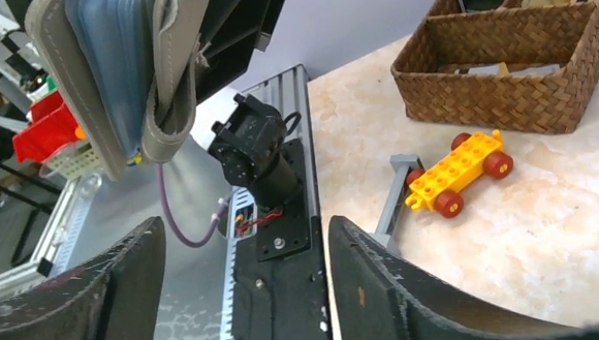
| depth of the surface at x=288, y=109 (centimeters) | 74.4 |
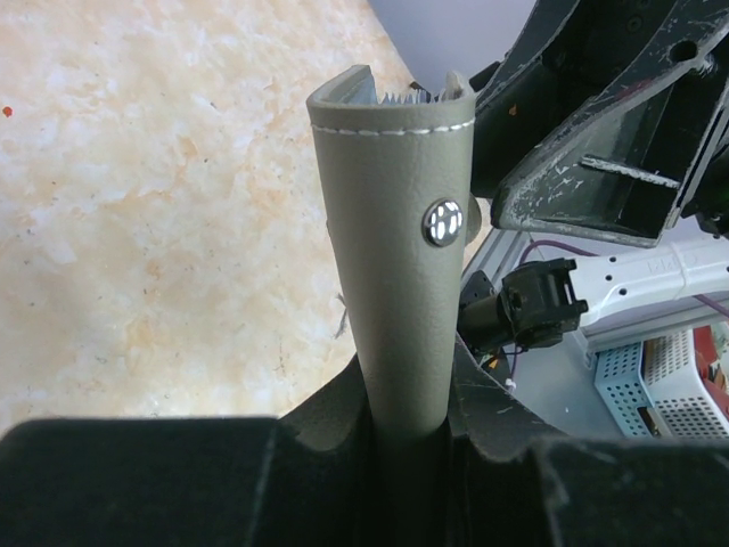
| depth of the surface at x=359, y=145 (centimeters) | 6.2 |
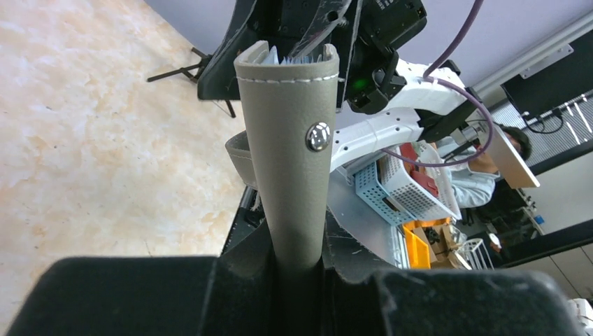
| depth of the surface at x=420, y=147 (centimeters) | 106.8 |
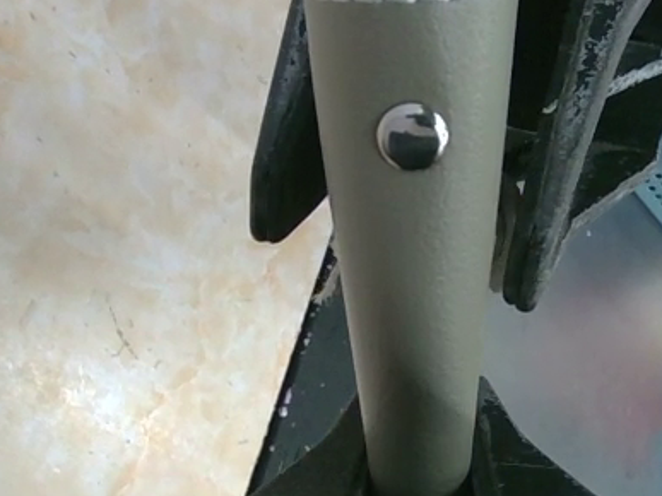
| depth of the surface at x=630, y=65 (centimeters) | 13.9 |
